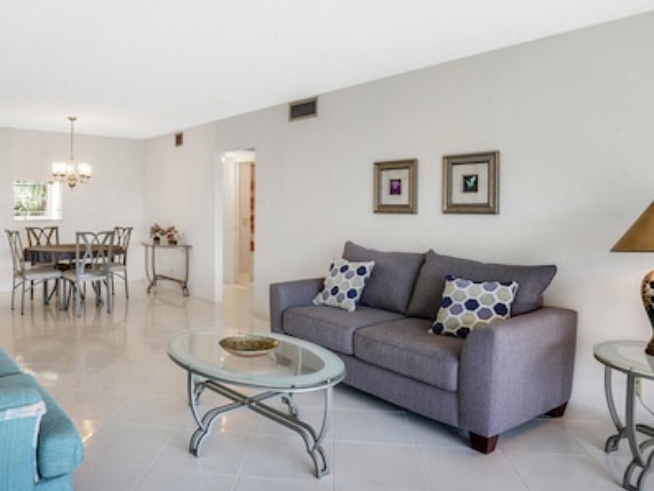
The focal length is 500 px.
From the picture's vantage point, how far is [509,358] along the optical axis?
2.73 m

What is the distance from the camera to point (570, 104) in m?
3.21

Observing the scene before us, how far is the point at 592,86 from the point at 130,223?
670 cm

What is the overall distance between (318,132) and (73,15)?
8.33ft

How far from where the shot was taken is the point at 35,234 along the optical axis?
6.22 meters

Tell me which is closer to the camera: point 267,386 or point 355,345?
point 267,386

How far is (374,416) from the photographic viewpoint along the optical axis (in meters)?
3.16

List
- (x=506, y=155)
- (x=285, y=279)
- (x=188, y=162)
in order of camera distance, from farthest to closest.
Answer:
(x=188, y=162) → (x=285, y=279) → (x=506, y=155)

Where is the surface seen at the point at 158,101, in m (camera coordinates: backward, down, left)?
(-4.86, -1.49, 1.74)

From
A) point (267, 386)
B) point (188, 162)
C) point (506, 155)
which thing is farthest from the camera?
point (188, 162)

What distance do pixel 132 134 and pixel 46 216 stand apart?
1.78 metres

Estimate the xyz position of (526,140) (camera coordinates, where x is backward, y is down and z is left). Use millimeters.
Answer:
(-3403, -696, -1283)

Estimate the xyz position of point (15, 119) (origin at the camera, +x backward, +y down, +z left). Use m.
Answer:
(-5.71, -1.58, 3.91)

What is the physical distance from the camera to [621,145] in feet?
9.97

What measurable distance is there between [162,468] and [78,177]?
5.09 m

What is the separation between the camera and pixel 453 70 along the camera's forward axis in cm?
371

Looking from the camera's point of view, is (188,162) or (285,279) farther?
(188,162)

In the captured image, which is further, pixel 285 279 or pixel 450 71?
pixel 285 279

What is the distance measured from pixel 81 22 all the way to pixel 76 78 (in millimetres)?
1371

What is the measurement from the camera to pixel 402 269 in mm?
3796

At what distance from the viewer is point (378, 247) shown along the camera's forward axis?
431 cm

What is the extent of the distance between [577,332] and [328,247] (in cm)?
215

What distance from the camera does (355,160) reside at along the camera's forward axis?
4.44m
